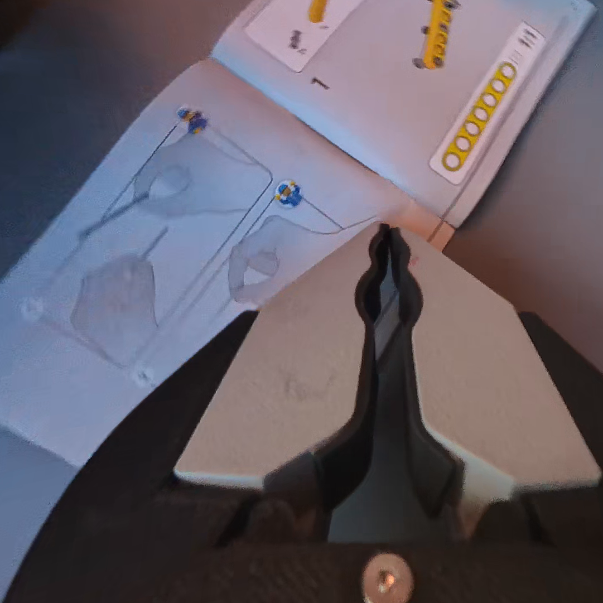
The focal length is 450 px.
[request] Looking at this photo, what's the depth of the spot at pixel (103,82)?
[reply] Close to 15.1cm.
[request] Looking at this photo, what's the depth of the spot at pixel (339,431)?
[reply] Close to 7.2cm.
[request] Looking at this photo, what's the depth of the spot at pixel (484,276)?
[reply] Close to 15.1cm.
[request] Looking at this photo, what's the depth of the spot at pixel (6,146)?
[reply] Close to 14.8cm.
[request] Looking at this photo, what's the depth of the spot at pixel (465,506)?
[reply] Close to 7.0cm.
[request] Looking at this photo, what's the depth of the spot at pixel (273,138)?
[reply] Close to 15.2cm.
